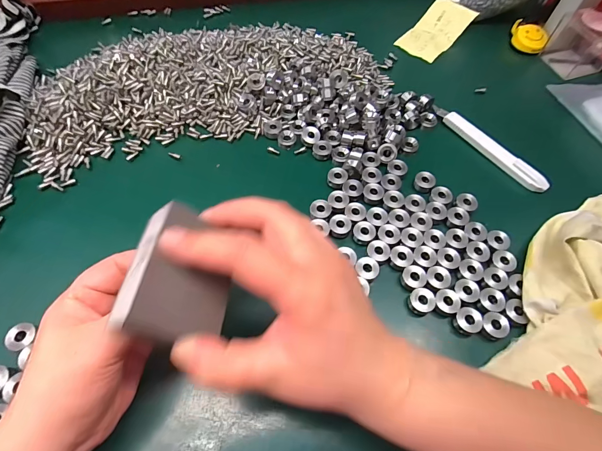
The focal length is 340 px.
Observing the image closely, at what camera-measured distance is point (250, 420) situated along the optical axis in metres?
0.231

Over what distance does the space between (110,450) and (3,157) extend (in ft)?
0.925

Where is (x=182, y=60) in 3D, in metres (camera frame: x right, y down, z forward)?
(-0.139, -0.193, 0.393)

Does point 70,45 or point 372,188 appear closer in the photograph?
point 372,188

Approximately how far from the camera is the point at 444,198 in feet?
1.051

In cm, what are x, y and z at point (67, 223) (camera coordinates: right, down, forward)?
(-21.9, -0.2, 31.6)

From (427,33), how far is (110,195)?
0.457m

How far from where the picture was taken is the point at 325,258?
18.1 centimetres

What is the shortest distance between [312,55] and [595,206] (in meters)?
0.333

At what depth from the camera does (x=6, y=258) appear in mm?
294

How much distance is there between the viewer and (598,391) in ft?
0.757

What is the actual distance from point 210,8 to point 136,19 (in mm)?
105

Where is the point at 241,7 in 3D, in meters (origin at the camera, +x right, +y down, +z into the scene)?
(-0.088, -0.320, 0.493)

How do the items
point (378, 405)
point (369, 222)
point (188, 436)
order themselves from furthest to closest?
1. point (369, 222)
2. point (188, 436)
3. point (378, 405)

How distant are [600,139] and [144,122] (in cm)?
49.5

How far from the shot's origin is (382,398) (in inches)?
6.74

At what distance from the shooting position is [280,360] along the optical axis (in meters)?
0.164

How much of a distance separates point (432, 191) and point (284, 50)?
0.245m

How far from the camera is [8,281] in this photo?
0.291 m

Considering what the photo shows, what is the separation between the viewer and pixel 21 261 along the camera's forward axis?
29.8 cm

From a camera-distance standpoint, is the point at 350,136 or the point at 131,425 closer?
the point at 131,425

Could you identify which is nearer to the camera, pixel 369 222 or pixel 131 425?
pixel 131 425

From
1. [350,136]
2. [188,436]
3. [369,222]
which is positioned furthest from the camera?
[350,136]
